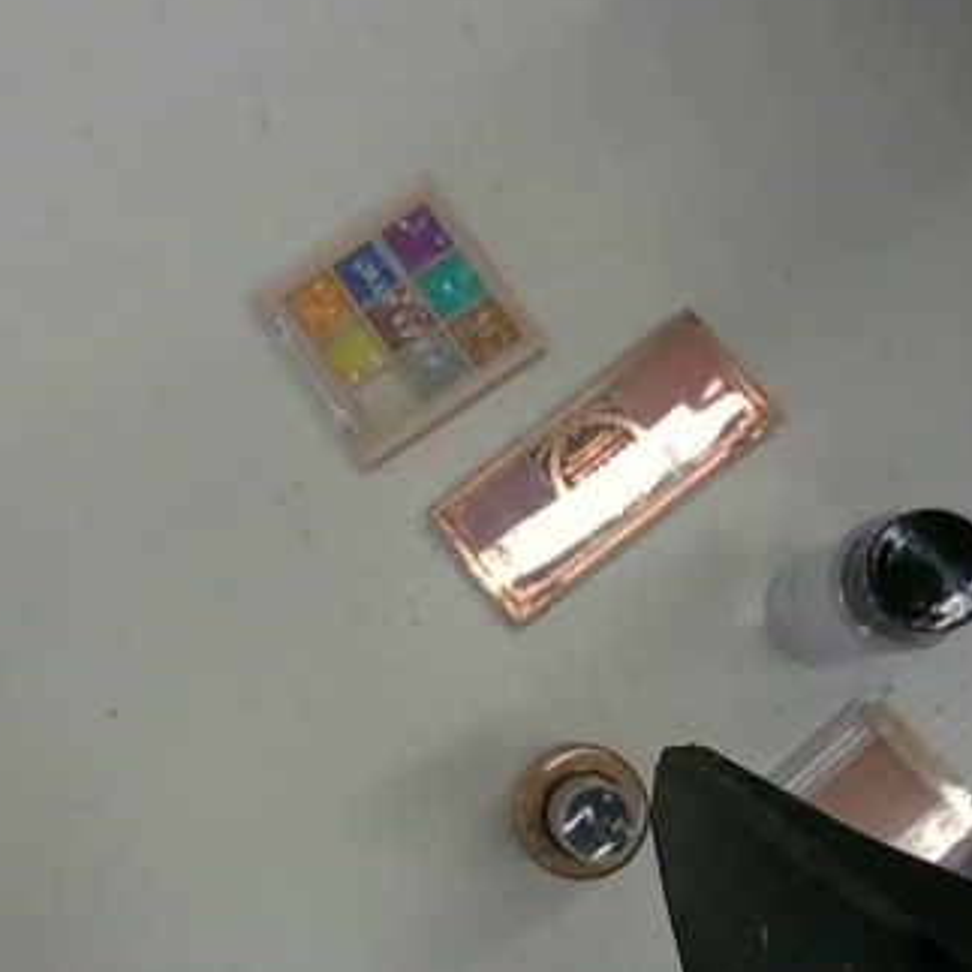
> Is it wrong to say that the small brown bottle at (582,811) sits left of the black-capped bottle at (913,576) from the camera's point of view?
No
> Looking from the camera, where would a wedge on the multicoloured palette at (395,320) stop it from drifting sideways into the black-capped bottle at (913,576), right or left?
Right
> If the wrist camera were aimed at the multicoloured palette at (395,320), which way should it pan to aim at the long pink palette at (606,464), right or left?
Right
> Reading the camera's view from left to right, is the gripper reached after the long pink palette at (606,464)?
No
> Poking the square palette at (907,783) so it moves away from the image's vertical centre line: left or right side?
Left
> Rejecting the object shown lower in the frame, which of the long pink palette at (606,464) or the small brown bottle at (582,811) would be chosen?
The long pink palette
